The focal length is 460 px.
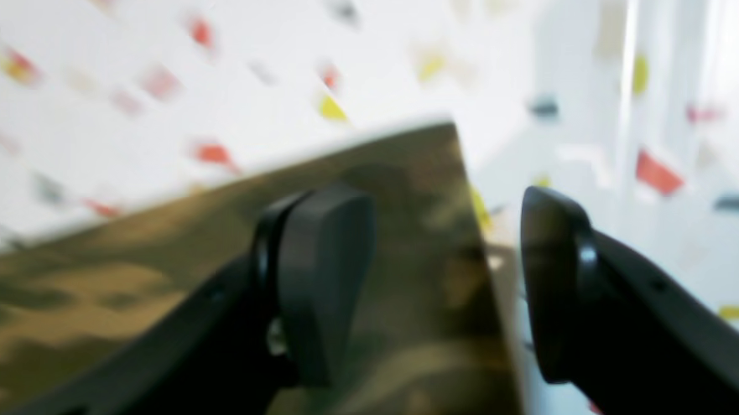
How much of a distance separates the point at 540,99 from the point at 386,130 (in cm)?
4.1

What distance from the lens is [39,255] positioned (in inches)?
6.01

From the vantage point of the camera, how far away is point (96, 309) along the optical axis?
14.9cm

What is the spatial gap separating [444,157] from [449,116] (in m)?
0.011

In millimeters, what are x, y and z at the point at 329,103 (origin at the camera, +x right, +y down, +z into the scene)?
(-10, -28, 130)

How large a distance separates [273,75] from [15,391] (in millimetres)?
126

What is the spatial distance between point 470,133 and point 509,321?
5.1 cm

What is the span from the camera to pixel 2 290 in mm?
155

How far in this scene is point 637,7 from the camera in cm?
10.7

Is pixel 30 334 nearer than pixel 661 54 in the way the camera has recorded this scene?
No

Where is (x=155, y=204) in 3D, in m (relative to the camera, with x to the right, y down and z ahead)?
(-0.062, 0.000, 0.144)

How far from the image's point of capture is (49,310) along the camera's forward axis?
0.152 m

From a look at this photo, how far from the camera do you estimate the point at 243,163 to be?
13.7 centimetres

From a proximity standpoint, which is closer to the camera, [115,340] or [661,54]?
[661,54]

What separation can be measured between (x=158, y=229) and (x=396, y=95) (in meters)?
0.080

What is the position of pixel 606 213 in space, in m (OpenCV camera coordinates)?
(0.060, 0.001, 0.109)

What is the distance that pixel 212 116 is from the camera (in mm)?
139

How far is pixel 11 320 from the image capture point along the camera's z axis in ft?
0.507

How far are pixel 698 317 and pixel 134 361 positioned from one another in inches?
3.18

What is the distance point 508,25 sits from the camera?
116 mm
